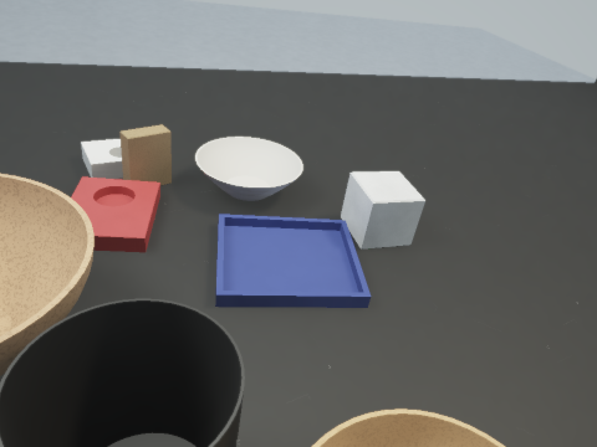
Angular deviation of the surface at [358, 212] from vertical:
0°
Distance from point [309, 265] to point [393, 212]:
9.2 cm
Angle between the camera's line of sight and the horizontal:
34°
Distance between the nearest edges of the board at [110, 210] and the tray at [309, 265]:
5.7 cm
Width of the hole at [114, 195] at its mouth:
3.5 cm
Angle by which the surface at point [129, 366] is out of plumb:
2°
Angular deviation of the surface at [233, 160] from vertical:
44°
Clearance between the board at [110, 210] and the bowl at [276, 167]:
3.9 cm
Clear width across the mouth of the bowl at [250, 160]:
10.4 cm
